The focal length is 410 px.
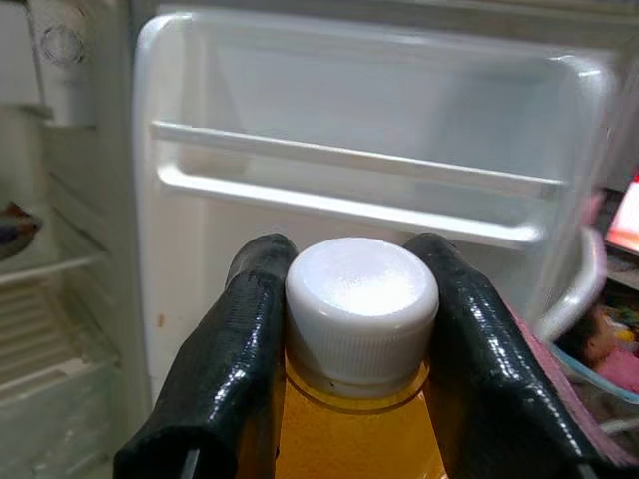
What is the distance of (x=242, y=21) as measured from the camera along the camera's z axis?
1.182 feet

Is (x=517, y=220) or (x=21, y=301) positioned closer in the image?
(x=517, y=220)

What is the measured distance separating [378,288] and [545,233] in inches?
11.90

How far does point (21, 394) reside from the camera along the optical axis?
55.0 centimetres

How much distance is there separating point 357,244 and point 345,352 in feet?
0.081

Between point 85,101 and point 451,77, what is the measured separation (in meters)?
0.414

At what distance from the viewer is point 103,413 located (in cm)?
67.2

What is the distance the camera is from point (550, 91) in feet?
1.065

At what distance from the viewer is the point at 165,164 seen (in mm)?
358

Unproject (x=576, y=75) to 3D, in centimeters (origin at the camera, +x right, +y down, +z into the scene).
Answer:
(19.9, -12.3, 31.1)

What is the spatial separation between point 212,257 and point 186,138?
159 millimetres

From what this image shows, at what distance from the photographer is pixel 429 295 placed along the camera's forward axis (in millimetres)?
71

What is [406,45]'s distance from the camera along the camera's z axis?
0.343 meters

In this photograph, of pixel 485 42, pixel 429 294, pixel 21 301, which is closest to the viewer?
pixel 429 294

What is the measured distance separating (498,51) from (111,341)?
2.229ft

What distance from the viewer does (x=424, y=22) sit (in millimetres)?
336

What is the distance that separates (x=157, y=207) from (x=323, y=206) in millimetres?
152

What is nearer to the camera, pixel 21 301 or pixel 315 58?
pixel 315 58

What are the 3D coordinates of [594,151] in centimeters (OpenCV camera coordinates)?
(19.7, -6.0, 28.9)

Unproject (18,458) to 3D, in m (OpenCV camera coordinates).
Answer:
(-0.433, 0.323, 0.592)

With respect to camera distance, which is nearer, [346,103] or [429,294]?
[429,294]

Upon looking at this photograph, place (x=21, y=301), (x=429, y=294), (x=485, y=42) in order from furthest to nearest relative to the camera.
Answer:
(x=21, y=301), (x=485, y=42), (x=429, y=294)

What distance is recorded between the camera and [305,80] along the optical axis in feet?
1.202
